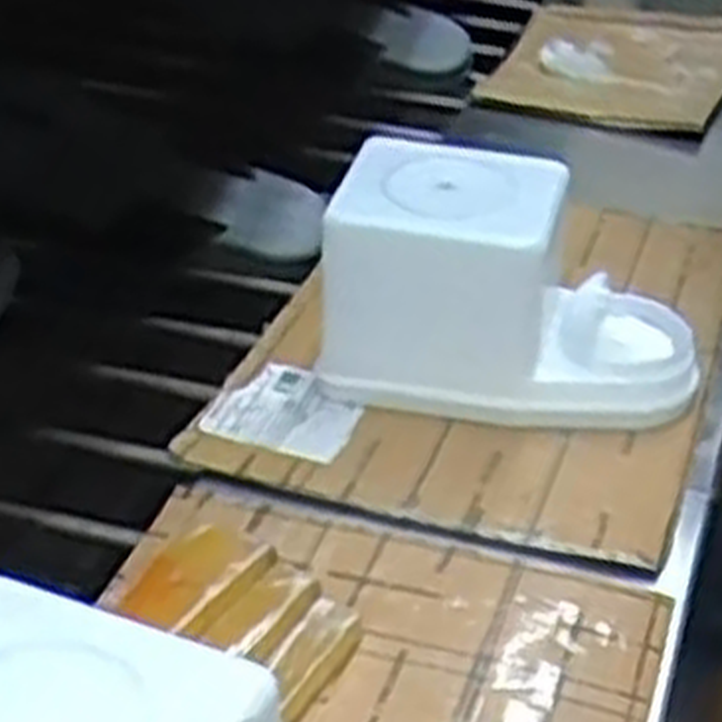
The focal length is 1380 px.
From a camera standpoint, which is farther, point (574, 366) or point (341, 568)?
point (574, 366)

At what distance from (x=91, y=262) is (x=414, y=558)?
403 millimetres

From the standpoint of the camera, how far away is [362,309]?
72.7 centimetres

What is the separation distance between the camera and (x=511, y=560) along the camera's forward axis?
2.024 feet

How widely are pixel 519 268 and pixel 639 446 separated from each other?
114mm

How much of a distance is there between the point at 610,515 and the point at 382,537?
0.354ft

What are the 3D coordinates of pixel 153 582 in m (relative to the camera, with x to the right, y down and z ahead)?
(-0.080, 0.086, 0.539)

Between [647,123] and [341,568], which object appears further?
[647,123]

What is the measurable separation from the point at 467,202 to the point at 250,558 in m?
0.228

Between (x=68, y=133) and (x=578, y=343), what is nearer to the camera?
(x=578, y=343)

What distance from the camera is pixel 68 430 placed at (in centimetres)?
78.4

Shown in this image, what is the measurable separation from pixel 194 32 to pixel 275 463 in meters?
0.675

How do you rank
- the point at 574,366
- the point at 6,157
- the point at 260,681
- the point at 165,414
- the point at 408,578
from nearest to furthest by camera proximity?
the point at 260,681 < the point at 408,578 < the point at 574,366 < the point at 165,414 < the point at 6,157

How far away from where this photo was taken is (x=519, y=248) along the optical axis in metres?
0.648

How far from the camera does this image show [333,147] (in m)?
1.123

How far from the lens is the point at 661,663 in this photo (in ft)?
1.851

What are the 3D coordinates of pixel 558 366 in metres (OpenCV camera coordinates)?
(0.101, 0.003, 0.702)

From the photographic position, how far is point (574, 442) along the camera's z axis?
2.309 ft

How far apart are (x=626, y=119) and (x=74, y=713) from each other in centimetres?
76.2

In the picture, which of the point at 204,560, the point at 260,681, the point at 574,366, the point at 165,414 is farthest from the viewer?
the point at 165,414

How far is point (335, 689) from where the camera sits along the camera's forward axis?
0.546m

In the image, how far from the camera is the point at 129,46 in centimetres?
130.0

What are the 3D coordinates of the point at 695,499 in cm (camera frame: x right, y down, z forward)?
(16.3, 6.7, 66.3)
